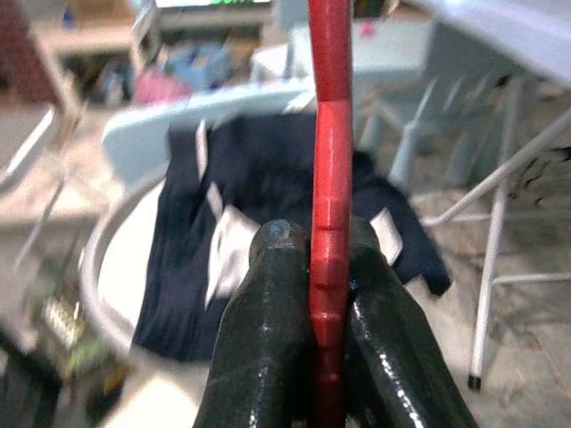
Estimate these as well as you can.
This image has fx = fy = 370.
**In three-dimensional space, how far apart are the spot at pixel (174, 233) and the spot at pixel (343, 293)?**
around 31.3 cm

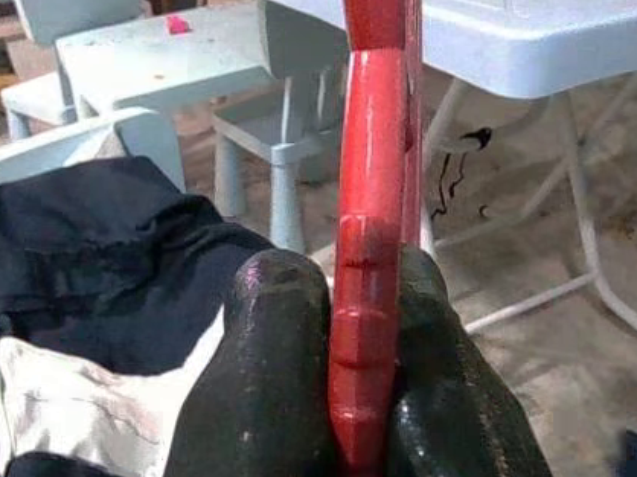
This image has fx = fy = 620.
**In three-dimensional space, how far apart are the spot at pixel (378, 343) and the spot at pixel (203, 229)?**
around 42.2 cm

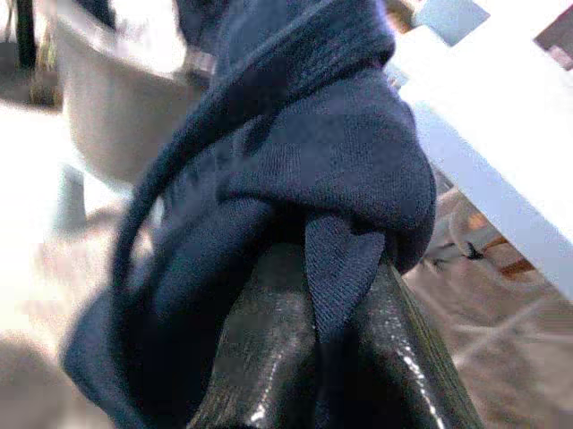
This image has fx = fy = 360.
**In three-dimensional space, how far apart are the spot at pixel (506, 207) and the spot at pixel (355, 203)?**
around 29.8 cm

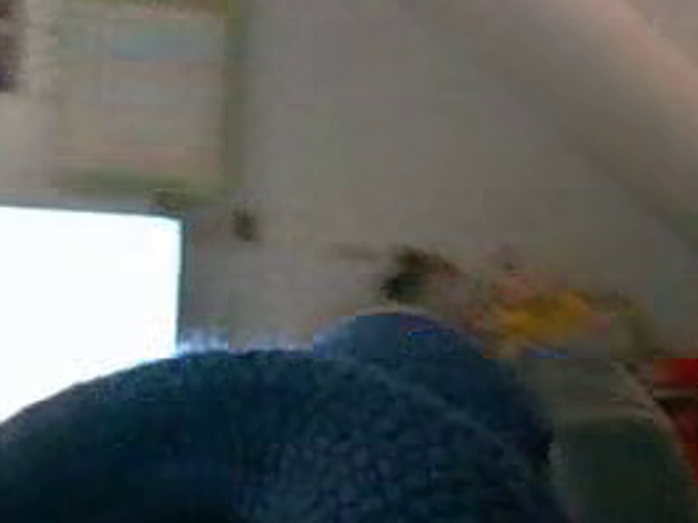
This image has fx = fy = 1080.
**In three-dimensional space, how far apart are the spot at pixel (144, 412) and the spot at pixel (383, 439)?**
around 1.9 cm

